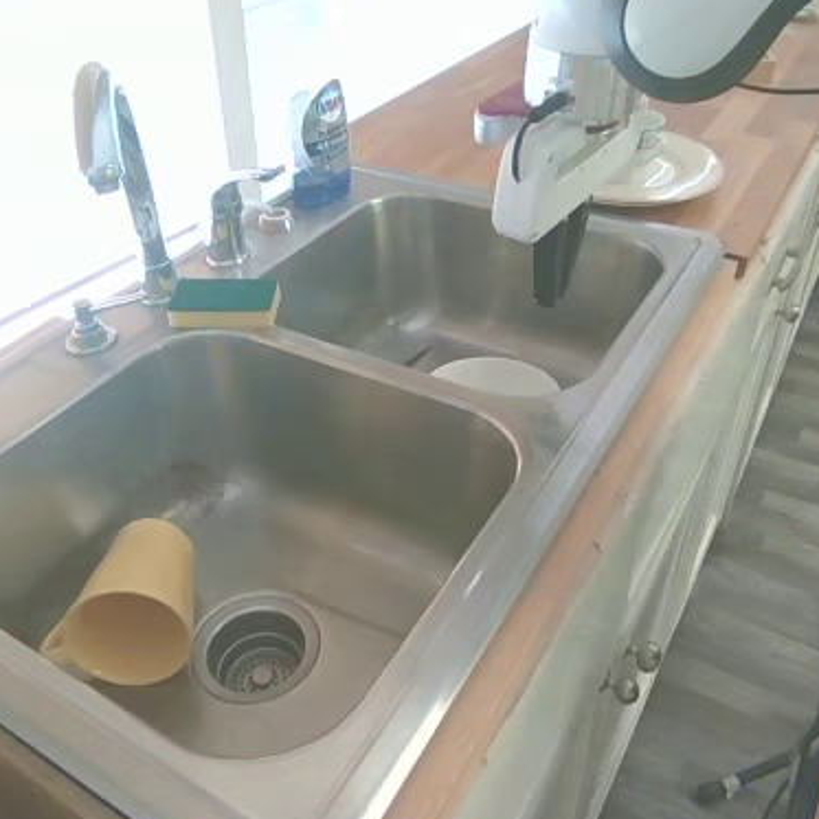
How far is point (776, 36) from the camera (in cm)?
47.3
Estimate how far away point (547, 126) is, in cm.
61.7
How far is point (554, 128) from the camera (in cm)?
61.8
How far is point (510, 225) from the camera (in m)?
0.628
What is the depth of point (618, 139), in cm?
70.7
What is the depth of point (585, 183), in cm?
67.8
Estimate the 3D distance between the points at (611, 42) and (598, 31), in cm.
7.7
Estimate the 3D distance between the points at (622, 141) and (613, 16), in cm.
22.1
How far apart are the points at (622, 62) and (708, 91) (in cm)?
5.3
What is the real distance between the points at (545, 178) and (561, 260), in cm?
11.8
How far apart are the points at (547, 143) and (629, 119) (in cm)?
15.7
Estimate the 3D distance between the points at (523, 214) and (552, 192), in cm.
3.1
